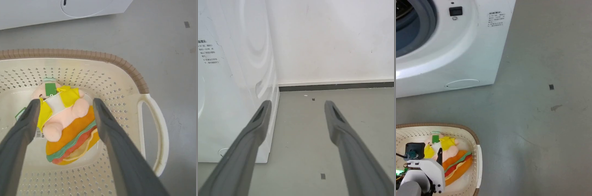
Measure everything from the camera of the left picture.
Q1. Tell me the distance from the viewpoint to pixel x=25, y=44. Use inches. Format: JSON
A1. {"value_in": 12.0}

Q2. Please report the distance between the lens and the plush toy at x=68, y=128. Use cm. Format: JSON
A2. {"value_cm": 23.3}

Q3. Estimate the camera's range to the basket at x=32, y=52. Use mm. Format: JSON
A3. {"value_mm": 165}

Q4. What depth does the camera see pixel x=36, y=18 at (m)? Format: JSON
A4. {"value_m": 0.265}

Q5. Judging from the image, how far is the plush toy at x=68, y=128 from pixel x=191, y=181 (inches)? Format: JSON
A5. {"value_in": 14.9}

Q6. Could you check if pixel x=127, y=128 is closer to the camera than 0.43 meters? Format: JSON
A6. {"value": true}

